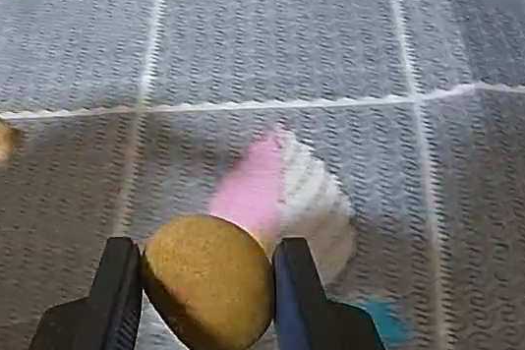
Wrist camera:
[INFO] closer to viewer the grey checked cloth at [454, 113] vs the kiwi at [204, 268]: The kiwi.
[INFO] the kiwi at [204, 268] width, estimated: 2.4cm.
